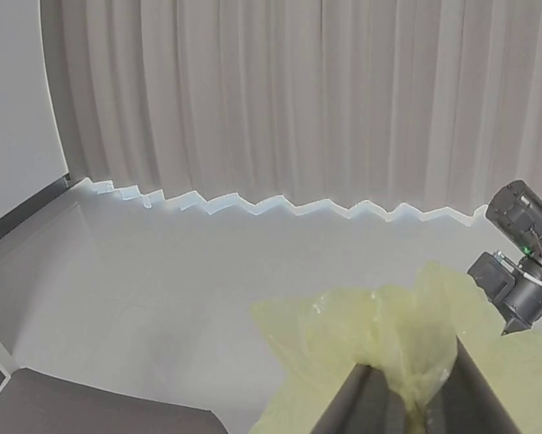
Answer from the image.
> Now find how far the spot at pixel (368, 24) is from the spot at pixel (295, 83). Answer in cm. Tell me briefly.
roughly 38.2 centimeters
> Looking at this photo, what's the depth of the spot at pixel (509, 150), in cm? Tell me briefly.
The depth is 113.9 centimeters.
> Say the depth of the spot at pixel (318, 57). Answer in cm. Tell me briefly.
Roughly 129.4 centimeters.
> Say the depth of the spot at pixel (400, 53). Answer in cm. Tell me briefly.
Estimated at 111.3 centimeters.
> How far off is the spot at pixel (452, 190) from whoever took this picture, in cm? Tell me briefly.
That's 134.8 centimeters.
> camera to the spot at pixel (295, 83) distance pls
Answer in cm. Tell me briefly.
Maybe 132.9 centimeters.
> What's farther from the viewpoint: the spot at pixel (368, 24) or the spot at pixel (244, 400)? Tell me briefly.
That's the spot at pixel (368, 24).
